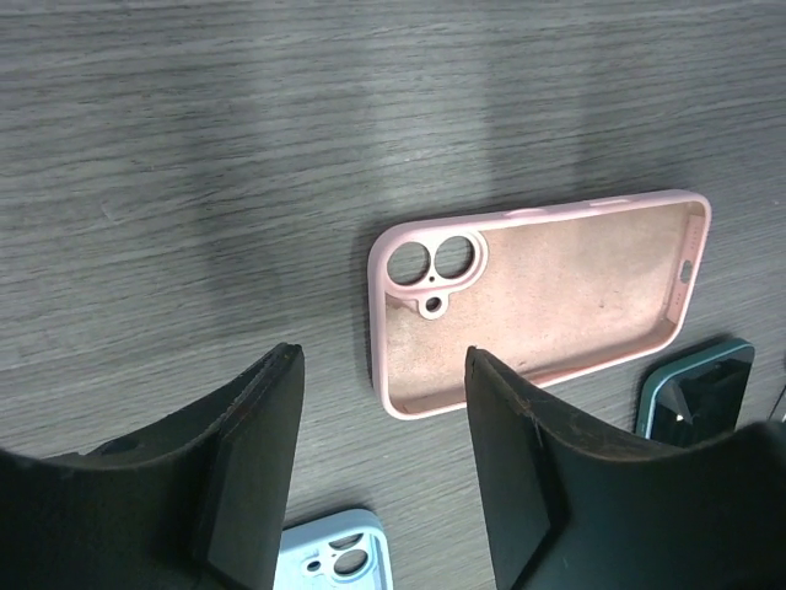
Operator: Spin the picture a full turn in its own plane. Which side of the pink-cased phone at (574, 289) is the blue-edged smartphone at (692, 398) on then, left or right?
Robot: Right
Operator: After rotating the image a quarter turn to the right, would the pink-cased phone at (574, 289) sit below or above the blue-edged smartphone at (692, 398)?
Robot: Above
